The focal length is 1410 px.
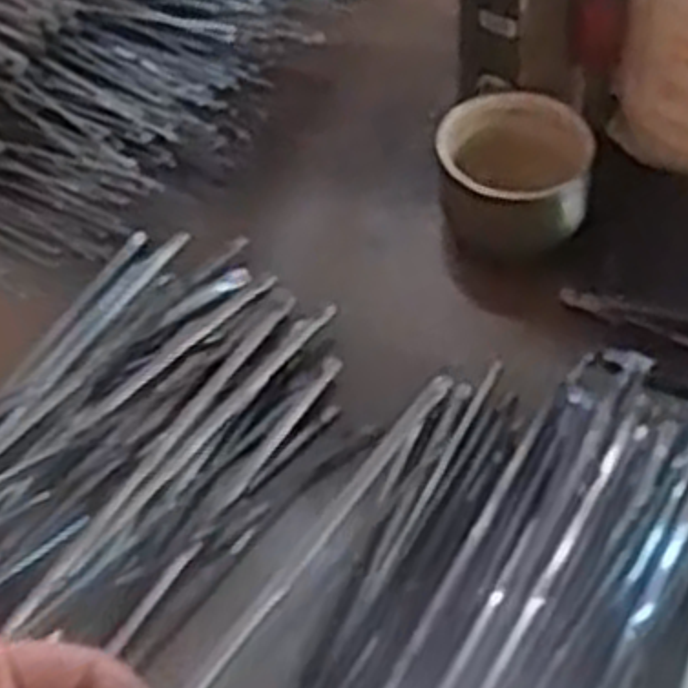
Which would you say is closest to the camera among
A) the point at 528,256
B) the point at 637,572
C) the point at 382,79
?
the point at 637,572

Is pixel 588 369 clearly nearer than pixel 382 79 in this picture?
Yes

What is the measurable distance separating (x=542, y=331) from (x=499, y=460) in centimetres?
7.6

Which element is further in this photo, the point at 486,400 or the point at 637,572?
the point at 486,400

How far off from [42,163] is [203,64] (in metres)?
0.082

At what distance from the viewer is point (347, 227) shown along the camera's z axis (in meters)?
0.624

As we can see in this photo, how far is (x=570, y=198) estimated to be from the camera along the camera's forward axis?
22.58 inches

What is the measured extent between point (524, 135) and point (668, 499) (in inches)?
7.48

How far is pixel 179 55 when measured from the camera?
0.619m

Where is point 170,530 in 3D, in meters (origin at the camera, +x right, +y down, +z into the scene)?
(-0.062, 0.066, 0.521)

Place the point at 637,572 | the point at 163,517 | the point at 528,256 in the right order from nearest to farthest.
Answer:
the point at 637,572 → the point at 163,517 → the point at 528,256

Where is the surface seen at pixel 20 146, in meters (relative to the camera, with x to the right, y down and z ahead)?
(-0.140, -0.086, 0.615)

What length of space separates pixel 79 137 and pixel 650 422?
275mm

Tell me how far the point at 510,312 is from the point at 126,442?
0.165 metres

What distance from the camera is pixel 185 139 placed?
2.045 ft

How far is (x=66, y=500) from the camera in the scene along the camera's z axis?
0.517m

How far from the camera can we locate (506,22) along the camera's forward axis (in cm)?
57.8

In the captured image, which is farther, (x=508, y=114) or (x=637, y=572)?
(x=508, y=114)

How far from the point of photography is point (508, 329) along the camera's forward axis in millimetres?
581

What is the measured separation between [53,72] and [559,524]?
0.296m

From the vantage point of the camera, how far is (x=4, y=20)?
610 millimetres

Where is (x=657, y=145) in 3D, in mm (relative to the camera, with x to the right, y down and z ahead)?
(138, -87, 613)

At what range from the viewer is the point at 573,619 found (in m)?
0.459
